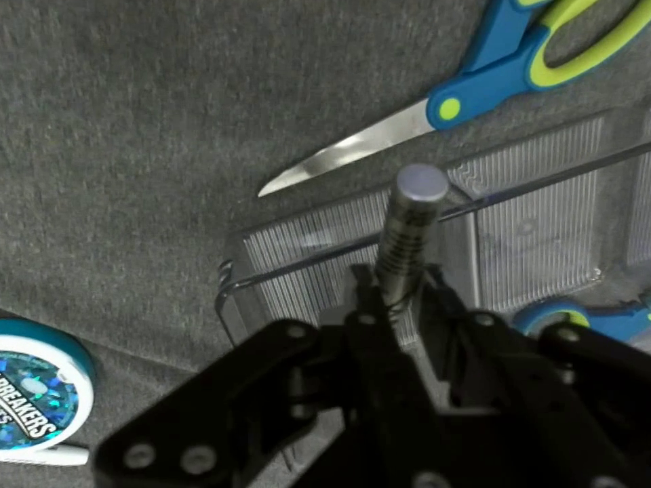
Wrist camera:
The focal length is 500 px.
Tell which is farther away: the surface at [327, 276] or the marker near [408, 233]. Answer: It would be the surface at [327, 276].
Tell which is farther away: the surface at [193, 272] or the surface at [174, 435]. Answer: It would be the surface at [193, 272].
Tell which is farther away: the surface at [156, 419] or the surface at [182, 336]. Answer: It would be the surface at [182, 336].
